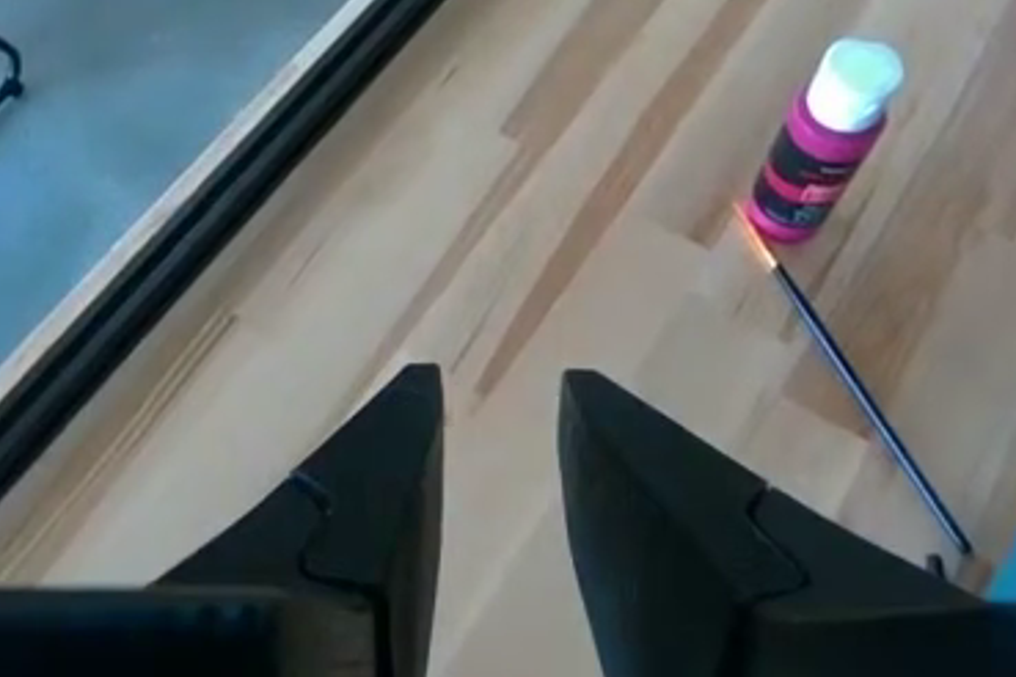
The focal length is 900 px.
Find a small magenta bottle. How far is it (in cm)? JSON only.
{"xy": [832, 127], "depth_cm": 32.2}
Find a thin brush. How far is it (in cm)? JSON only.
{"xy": [783, 276], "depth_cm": 37.9}
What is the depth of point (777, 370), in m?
0.362
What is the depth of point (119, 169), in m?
1.501
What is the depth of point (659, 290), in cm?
38.3
